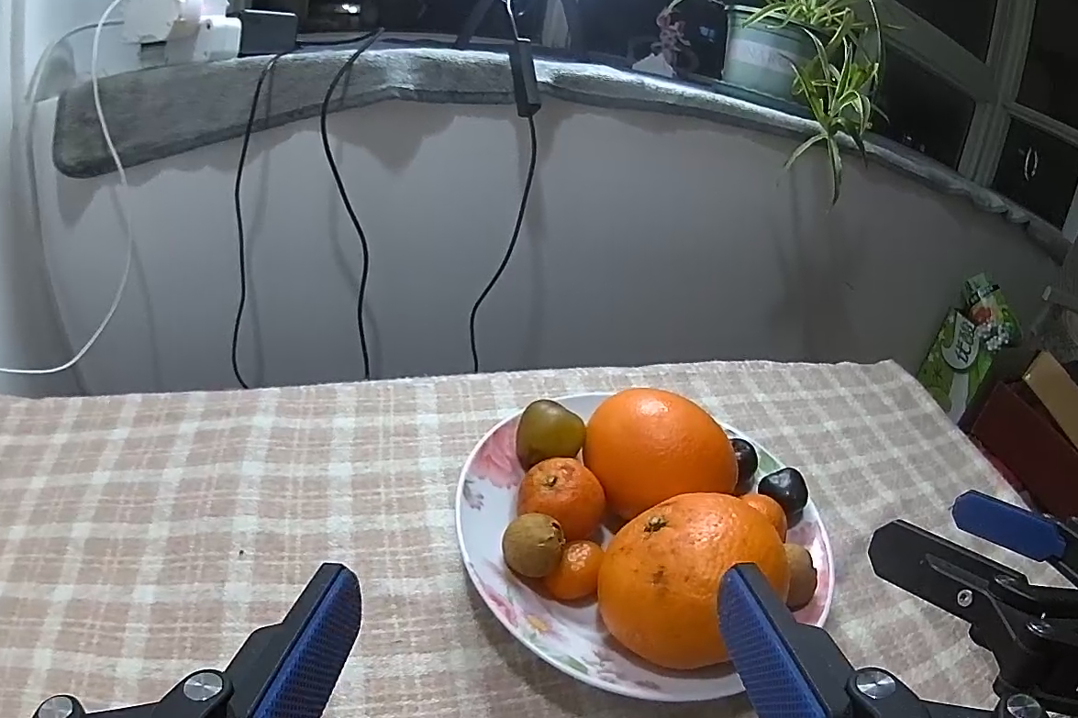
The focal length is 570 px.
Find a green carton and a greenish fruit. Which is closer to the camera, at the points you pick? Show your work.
Green carton: pixel (974, 343), depth ≈ 68.4 cm
Greenish fruit: pixel (548, 430), depth ≈ 25.9 cm
Depths: 25.9 < 68.4
Closer to the camera: greenish fruit
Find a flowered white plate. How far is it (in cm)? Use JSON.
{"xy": [485, 555], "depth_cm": 22.3}
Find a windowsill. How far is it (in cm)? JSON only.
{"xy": [366, 78], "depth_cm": 36.9}
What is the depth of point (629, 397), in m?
0.26
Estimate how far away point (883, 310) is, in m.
0.70
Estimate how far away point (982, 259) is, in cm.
68.6
